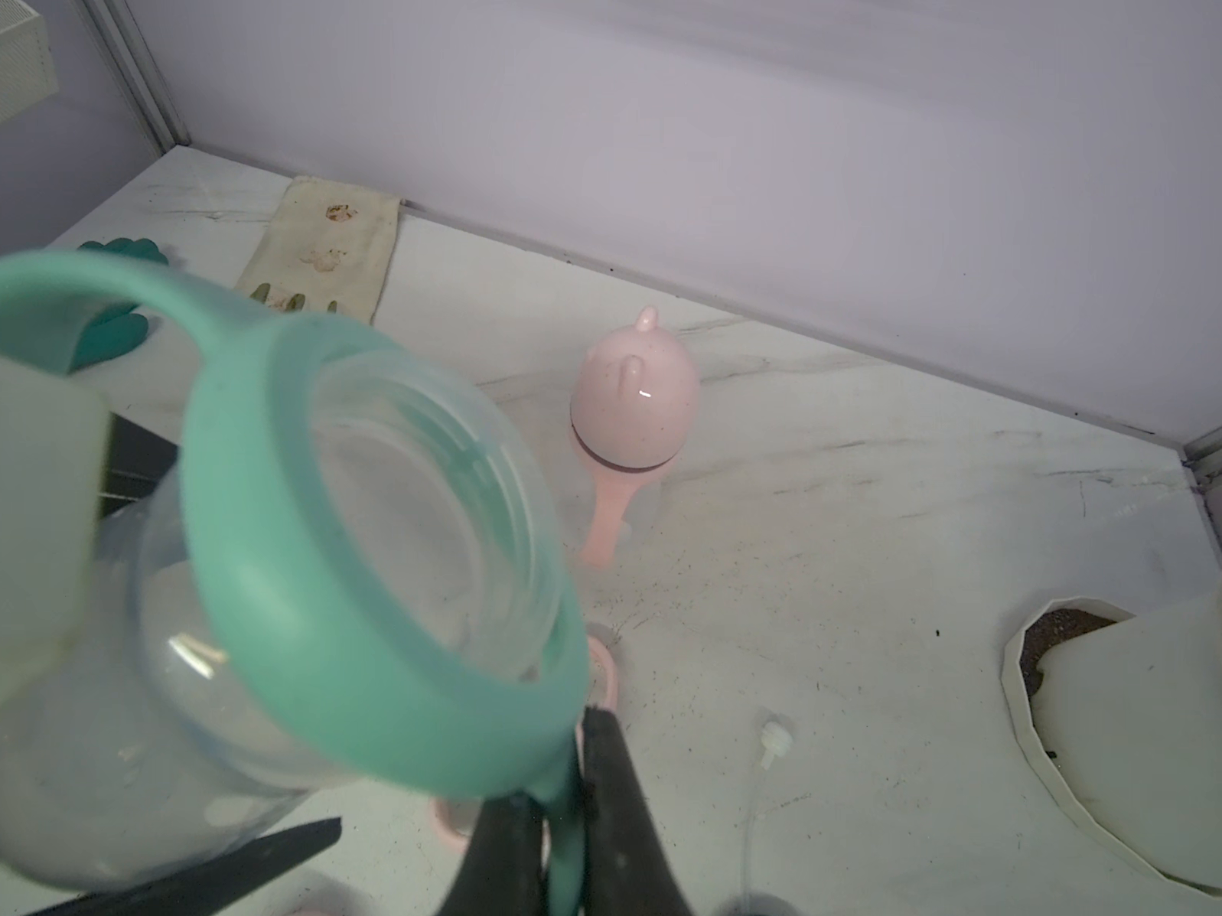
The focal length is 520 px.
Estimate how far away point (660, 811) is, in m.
0.315
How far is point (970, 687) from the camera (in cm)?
36.7
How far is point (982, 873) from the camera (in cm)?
31.1
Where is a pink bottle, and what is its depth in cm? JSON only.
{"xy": [633, 403], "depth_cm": 25.5}
